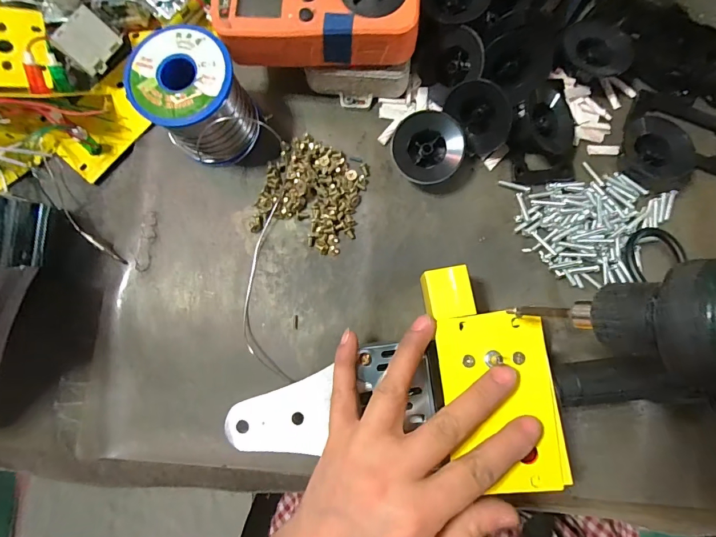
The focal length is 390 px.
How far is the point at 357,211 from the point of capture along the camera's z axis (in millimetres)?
282

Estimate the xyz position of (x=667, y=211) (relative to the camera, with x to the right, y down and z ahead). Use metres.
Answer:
(0.219, -0.040, 0.273)

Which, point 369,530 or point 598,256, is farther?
point 598,256

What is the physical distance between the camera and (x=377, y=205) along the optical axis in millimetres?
283

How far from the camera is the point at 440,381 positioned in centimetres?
22.3

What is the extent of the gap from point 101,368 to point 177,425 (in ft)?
0.218

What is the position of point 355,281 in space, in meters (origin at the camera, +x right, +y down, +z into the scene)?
(-0.002, 0.010, 0.276)

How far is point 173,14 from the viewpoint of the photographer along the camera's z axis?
0.952 feet

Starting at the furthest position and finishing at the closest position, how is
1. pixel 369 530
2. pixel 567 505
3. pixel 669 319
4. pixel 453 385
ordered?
1. pixel 567 505
2. pixel 453 385
3. pixel 369 530
4. pixel 669 319

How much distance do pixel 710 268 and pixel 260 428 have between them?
0.775ft

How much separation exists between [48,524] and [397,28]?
1.345 m

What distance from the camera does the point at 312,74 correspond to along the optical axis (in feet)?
0.905

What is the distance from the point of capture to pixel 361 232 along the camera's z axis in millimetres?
280

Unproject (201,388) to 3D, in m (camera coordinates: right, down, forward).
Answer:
(-0.109, 0.083, 0.269)

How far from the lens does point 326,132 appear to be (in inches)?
11.51

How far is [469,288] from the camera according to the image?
0.233 m

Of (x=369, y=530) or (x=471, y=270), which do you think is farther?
(x=471, y=270)

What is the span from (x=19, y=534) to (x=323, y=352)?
123.0 cm

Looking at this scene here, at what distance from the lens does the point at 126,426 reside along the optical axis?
10.25 inches

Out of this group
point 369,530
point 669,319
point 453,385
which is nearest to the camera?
point 669,319

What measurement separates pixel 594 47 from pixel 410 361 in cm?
26.2

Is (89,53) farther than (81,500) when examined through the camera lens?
No

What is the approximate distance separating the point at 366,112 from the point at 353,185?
0.200ft
